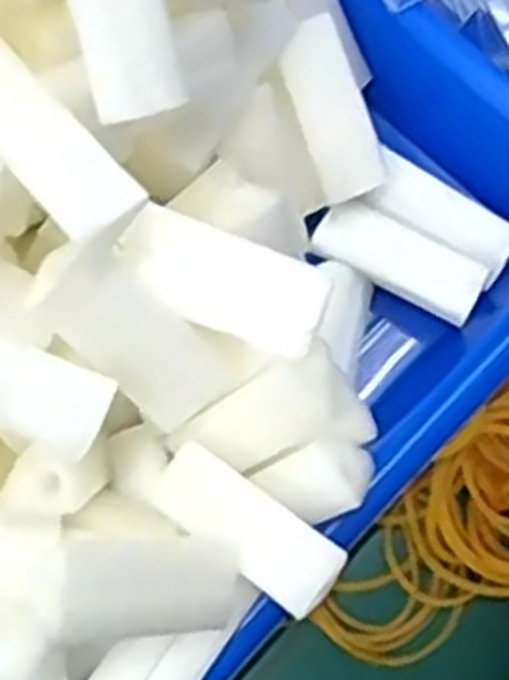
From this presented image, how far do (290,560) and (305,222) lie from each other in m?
0.092

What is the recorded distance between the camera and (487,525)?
0.284m

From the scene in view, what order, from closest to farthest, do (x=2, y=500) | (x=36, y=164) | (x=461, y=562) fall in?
(x=36, y=164)
(x=2, y=500)
(x=461, y=562)

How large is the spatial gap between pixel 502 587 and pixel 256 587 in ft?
0.244

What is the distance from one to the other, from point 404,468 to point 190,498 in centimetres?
5.3

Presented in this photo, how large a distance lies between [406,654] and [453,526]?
35 mm

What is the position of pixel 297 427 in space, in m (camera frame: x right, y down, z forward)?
(0.010, 0.020, 0.251)

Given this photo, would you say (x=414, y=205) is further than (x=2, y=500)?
Yes

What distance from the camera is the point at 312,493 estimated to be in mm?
251

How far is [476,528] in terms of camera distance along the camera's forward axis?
28.3 centimetres

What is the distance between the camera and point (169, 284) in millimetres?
239

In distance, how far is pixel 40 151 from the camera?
209 mm

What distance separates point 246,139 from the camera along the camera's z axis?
273 millimetres

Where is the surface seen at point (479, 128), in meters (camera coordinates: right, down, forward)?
(0.060, -0.056, 0.293)

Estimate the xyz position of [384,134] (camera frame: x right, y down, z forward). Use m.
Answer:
(0.037, -0.059, 0.317)

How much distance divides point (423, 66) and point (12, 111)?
0.126 meters

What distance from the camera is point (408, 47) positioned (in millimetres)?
292

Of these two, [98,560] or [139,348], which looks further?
[139,348]

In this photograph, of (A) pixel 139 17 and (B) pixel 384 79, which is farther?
(B) pixel 384 79

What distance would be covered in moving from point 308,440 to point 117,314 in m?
0.054

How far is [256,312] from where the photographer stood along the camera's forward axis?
0.239m

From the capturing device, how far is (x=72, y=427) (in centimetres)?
22.7

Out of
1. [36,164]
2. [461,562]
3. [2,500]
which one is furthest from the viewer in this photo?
[461,562]
